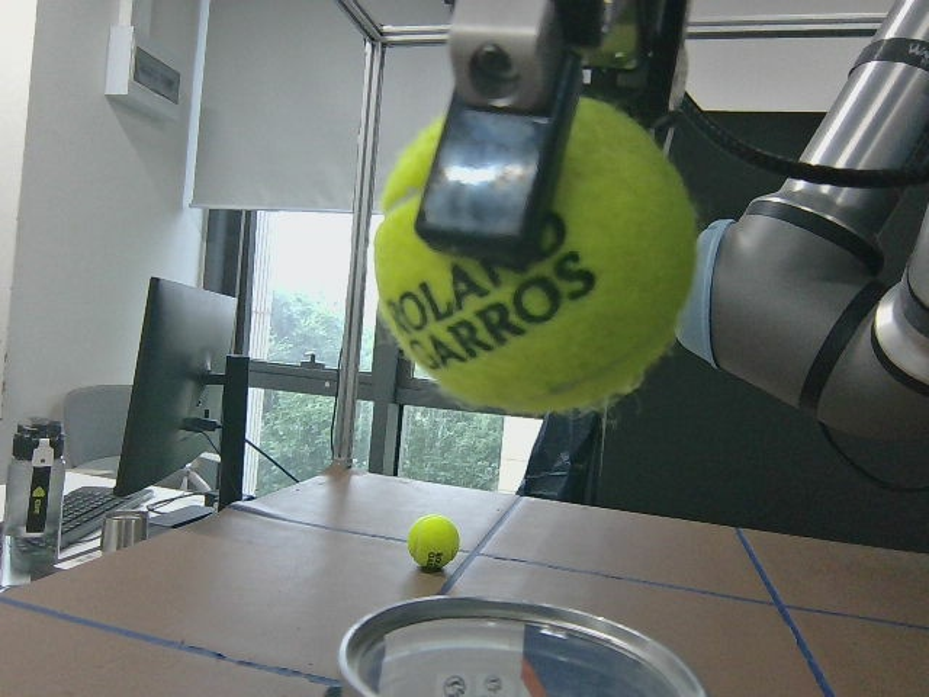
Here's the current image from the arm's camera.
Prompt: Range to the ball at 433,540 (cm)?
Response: Approximately 85.3 cm

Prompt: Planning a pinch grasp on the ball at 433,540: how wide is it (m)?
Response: Approximately 0.067 m

